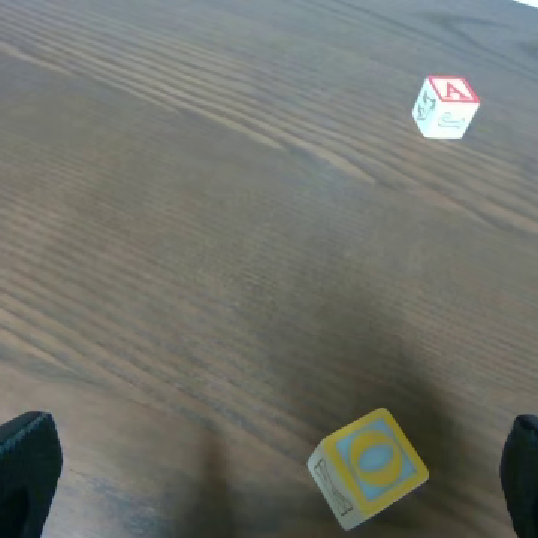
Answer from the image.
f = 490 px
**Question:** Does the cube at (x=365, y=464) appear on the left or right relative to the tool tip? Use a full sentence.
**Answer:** Relative to the gripper, the cube at (x=365, y=464) is on the right.

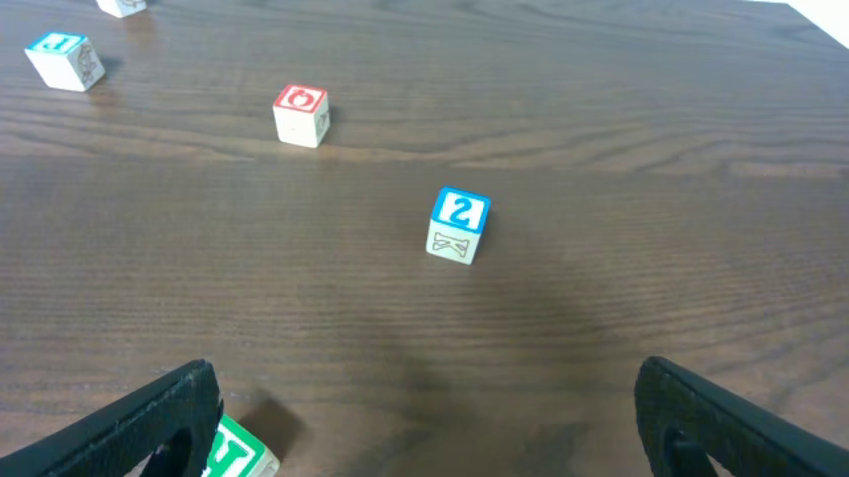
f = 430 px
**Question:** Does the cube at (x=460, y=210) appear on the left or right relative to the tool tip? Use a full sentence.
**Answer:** Relative to the gripper, the cube at (x=460, y=210) is on the right.

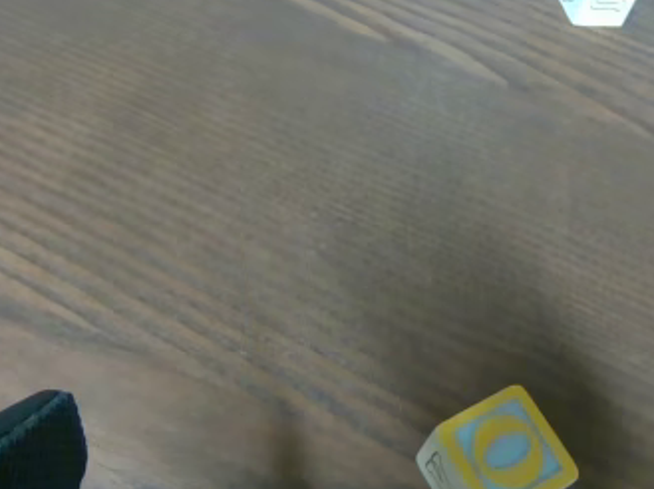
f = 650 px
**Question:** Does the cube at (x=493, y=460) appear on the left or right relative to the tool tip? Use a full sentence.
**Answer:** Relative to the gripper, the cube at (x=493, y=460) is on the right.

